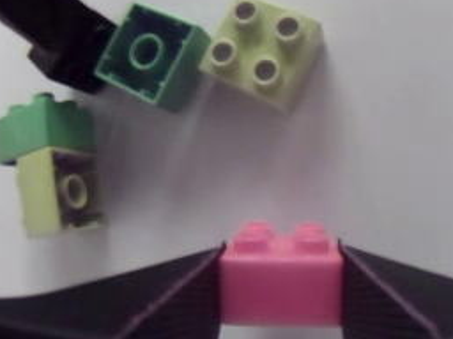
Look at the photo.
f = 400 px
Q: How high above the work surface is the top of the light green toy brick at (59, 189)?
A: About 3.1 cm
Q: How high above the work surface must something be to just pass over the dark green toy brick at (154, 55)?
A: About 2.3 cm
